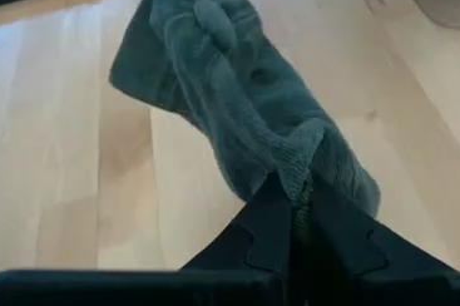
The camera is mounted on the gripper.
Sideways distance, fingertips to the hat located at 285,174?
0.003 m left
